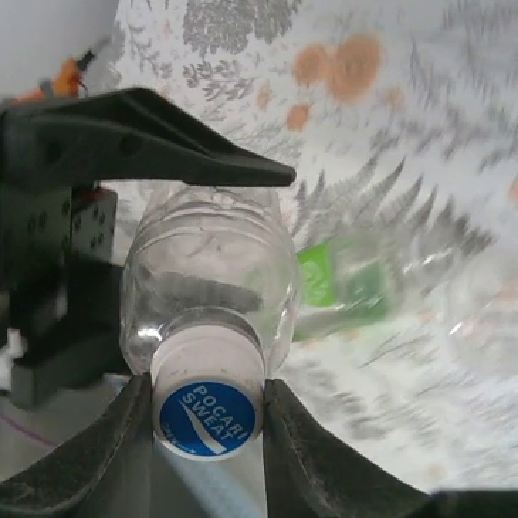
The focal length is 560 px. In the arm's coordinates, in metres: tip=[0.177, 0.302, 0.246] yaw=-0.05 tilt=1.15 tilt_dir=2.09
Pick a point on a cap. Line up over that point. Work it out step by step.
Cap: at (209, 405)
Going straight down, the gripper lands at: (211, 387)
Offset right in the picture ≈ 0.024 m
Offset up in the picture ≈ 0.000 m
Picture right, in the arm's axes = (cos(yaw), sin(yaw)) = (cos(-0.05), sin(-0.05)) = (0.999, -0.050)
Picture up, in the arm's axes = (-sin(yaw), cos(yaw)) = (0.050, 0.999)
Move = offset right × picture right + offset up × picture up = 0.024 × (0.999, -0.050) + 0.000 × (0.050, 0.999) = (0.024, -0.001) m
Target = tip + move = (0.177, 0.302) + (0.024, -0.001) = (0.201, 0.301) m
Length of the move = √(0.024² + (-0.001)²) = 0.024 m
Lined up before moving (within 0.02 m)? 0.024 ≥ 0.02, so no
